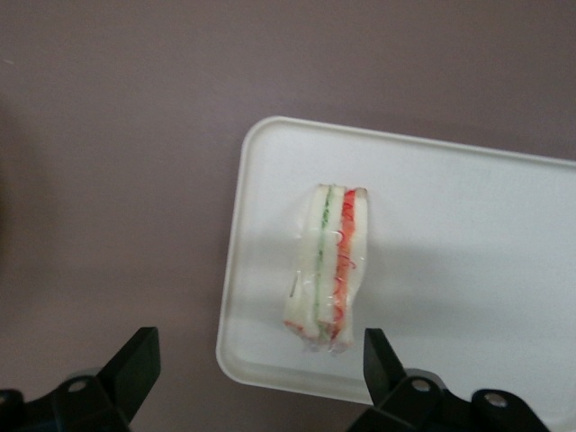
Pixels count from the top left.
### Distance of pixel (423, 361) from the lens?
348 mm

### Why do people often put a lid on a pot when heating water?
A lid keeps the heat in, so the water boils sooner.

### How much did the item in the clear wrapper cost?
I can't tell its price from the photo.

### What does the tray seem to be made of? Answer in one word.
Plastic

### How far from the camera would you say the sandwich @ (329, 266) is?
284 mm

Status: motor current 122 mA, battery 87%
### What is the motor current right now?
The motor current is 122 mA.

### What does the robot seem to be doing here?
Picking up or placing food

